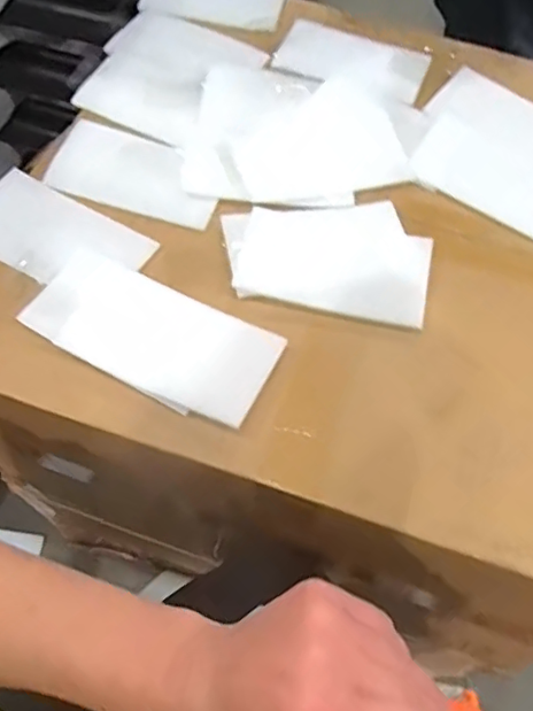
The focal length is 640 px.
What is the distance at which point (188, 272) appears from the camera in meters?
0.503

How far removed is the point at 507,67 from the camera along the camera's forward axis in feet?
2.220

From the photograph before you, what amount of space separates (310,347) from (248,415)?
0.241ft

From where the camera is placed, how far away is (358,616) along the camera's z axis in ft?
0.822

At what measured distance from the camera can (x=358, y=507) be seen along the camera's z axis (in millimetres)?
409

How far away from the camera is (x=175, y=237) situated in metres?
0.517

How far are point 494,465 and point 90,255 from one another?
32.5cm

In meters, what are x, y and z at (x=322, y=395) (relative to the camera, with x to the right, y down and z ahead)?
(0.039, 0.029, 0.450)

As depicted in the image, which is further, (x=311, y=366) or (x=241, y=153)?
(x=241, y=153)

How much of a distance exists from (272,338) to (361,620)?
238 mm

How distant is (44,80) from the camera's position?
931 mm

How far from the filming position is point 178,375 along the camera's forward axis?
1.459 feet

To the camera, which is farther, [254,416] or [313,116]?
[313,116]

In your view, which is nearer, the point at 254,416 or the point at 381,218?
the point at 254,416

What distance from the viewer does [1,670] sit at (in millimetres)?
253

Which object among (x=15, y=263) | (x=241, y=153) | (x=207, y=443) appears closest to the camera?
(x=207, y=443)

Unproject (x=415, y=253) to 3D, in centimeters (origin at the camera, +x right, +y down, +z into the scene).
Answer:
(11.6, -7.9, 50.3)

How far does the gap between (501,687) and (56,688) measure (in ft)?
2.608

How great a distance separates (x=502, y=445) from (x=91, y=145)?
412 mm

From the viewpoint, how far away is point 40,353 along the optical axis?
45.3 cm

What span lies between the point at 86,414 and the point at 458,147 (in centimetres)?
40.3

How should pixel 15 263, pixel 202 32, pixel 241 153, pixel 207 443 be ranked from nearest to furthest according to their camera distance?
pixel 207 443, pixel 15 263, pixel 241 153, pixel 202 32

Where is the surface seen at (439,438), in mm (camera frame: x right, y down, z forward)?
(118, 57, 434)
